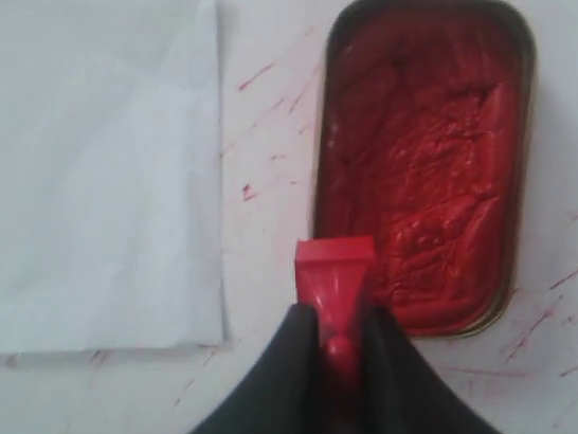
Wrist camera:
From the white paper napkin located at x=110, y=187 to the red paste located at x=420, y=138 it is 13 cm.
